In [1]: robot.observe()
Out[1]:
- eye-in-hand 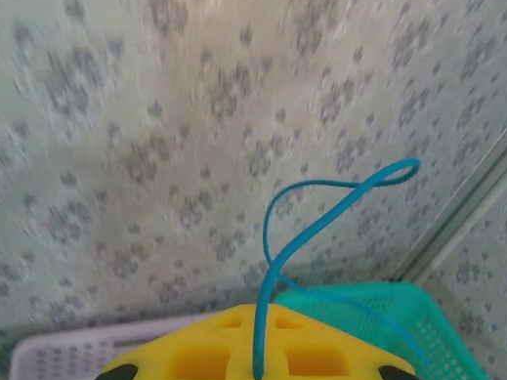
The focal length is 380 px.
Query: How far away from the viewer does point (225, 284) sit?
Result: 50.5 centimeters
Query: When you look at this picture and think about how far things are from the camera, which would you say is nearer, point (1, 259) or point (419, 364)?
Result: point (1, 259)
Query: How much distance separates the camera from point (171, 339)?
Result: 7.3 centimeters
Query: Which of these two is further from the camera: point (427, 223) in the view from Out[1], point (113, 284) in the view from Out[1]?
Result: point (427, 223) in the view from Out[1]
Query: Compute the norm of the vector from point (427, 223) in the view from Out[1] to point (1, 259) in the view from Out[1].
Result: 61.9 centimeters
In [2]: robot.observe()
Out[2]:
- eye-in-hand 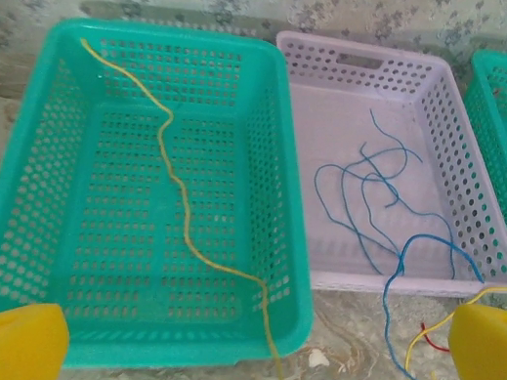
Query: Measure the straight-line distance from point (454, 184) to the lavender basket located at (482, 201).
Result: 5.3 centimeters
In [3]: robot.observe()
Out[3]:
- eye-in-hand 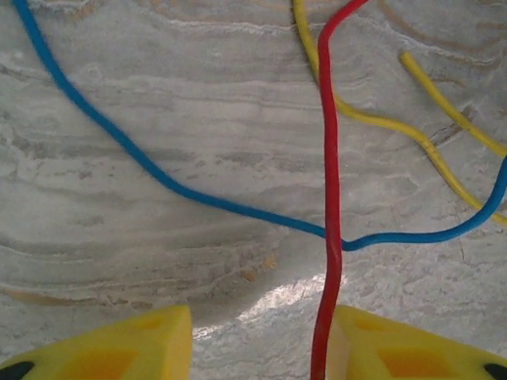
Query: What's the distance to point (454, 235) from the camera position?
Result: 13.7 centimeters
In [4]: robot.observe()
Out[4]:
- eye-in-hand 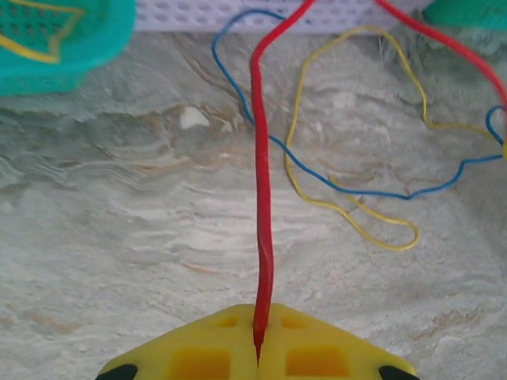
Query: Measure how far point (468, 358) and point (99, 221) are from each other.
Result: 31.2 centimeters
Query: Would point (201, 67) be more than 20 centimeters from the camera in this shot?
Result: yes
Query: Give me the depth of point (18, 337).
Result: 23.6 centimeters
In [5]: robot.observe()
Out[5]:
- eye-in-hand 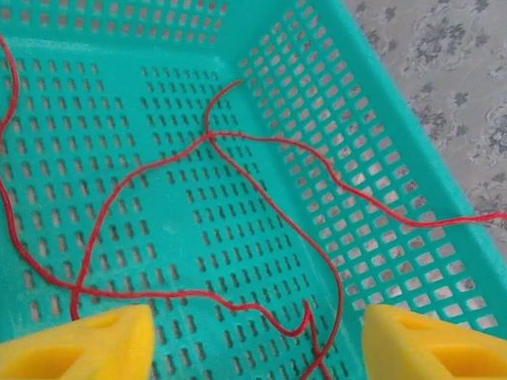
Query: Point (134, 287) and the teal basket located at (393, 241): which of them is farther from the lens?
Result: the teal basket located at (393, 241)
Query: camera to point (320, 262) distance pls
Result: 27.7 centimeters
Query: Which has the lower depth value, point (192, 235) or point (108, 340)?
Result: point (108, 340)
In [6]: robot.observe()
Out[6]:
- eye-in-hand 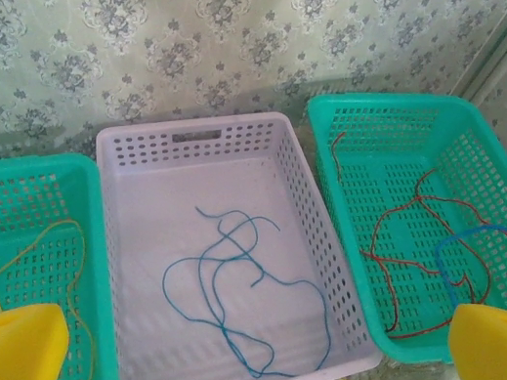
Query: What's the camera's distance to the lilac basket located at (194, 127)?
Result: 50.7 centimeters
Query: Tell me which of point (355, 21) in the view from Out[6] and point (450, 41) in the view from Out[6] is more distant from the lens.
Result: point (450, 41) in the view from Out[6]
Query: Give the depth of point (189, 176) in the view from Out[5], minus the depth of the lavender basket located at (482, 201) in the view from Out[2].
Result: -18.7 centimeters
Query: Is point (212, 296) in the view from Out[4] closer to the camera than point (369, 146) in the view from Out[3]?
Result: no
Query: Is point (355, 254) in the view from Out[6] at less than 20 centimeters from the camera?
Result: no
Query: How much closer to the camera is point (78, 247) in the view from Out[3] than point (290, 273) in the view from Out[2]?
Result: 23.1 centimeters
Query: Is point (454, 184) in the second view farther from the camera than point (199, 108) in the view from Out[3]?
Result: yes
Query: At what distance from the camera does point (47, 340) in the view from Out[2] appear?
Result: 8.7 centimeters
